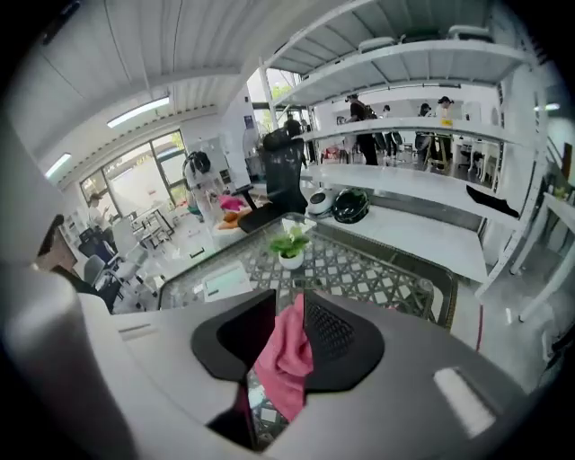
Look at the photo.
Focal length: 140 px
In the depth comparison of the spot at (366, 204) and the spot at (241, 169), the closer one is the spot at (366, 204).
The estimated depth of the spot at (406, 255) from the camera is 26.8 cm.
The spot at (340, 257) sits 34.8 cm from the camera.
